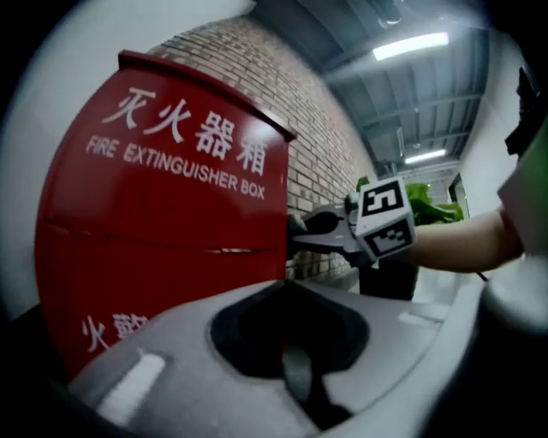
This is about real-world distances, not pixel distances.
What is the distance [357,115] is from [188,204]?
307.6cm

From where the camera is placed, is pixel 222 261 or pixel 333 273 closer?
pixel 222 261

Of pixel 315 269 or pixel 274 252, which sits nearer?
pixel 274 252

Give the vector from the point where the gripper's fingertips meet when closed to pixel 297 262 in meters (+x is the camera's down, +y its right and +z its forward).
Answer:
(0.129, 0.072, 0.405)

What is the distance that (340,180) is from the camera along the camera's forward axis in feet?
3.088

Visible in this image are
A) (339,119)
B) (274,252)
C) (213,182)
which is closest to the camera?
(213,182)

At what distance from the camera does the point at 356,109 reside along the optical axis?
1.730 m

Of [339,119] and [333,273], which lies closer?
[333,273]

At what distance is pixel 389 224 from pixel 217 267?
19.2 cm

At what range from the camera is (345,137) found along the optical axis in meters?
1.264

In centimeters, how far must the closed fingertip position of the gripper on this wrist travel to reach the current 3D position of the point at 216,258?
8.5

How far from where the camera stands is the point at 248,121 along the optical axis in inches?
7.12

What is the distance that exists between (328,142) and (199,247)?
108.2 centimetres

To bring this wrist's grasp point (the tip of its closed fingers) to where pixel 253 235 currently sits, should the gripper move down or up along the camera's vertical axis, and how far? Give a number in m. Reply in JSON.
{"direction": "up", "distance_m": 0.029}

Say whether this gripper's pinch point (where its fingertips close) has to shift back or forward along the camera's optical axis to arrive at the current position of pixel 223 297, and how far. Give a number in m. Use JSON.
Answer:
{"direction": "back", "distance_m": 0.037}

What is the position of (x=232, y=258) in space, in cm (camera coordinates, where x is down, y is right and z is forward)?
(5.1, -5.7, 15.2)

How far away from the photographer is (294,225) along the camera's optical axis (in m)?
0.220

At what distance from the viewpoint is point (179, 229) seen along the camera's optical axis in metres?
0.115

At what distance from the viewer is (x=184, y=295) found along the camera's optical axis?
0.109 m

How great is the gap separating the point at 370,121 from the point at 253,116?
306.0cm

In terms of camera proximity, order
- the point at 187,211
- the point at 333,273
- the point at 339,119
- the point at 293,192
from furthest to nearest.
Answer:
1. the point at 339,119
2. the point at 333,273
3. the point at 293,192
4. the point at 187,211

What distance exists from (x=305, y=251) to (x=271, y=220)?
40.4 cm

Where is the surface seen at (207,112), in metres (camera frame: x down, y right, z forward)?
(-0.146, -0.097, 0.135)

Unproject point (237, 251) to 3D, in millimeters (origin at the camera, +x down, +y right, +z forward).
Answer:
(42, -52, 157)

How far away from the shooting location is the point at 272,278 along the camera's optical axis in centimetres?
19.3

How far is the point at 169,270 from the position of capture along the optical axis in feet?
0.338
